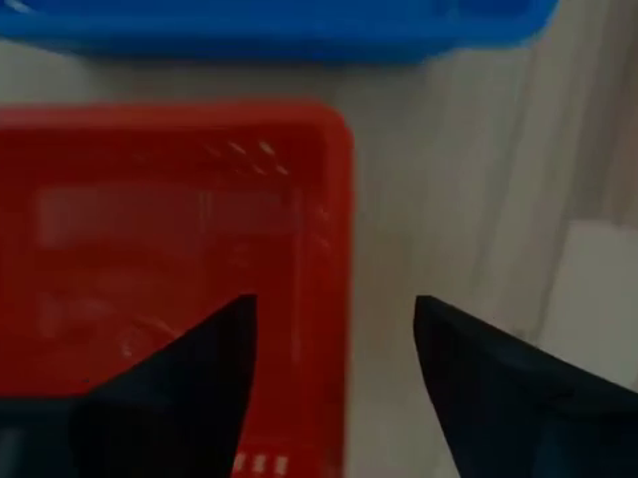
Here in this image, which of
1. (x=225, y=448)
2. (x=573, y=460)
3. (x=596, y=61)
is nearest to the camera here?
(x=573, y=460)

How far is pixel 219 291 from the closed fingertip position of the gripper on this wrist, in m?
0.092

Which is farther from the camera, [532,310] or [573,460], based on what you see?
[532,310]

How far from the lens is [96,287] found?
188mm

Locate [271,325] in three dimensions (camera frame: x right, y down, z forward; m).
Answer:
(-0.021, 0.038, 0.188)

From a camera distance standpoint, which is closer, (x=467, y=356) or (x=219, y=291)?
(x=467, y=356)

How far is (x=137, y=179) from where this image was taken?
18.0 centimetres

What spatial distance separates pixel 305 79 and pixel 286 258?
79 millimetres

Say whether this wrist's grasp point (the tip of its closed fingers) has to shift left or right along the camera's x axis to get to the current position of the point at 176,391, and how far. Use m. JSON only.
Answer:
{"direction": "left", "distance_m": 0.026}

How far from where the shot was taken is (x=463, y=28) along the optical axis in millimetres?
86

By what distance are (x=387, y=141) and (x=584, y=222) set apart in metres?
0.092

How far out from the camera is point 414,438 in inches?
7.93

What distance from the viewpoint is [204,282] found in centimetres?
18.7

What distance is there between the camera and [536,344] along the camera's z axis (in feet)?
0.639

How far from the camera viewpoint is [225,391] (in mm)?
75

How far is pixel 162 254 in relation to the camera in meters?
0.186

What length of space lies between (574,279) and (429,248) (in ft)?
0.212

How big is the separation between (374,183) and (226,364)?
0.131 m

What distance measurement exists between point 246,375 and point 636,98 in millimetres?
194

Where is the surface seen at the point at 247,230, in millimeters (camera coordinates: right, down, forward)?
(-31, -4, 184)

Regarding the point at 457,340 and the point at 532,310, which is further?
the point at 532,310

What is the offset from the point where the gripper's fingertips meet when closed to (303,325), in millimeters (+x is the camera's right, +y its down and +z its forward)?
(-13, 18, 78)

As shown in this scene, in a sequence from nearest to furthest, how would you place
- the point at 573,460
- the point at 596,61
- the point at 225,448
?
the point at 573,460 → the point at 225,448 → the point at 596,61

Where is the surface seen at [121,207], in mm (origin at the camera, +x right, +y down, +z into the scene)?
(-86, -14, 184)

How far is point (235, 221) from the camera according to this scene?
184 millimetres

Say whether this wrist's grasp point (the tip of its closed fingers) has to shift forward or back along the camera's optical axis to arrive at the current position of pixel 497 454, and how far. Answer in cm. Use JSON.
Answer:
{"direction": "back", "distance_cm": 3.8}

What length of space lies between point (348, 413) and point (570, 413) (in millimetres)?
159
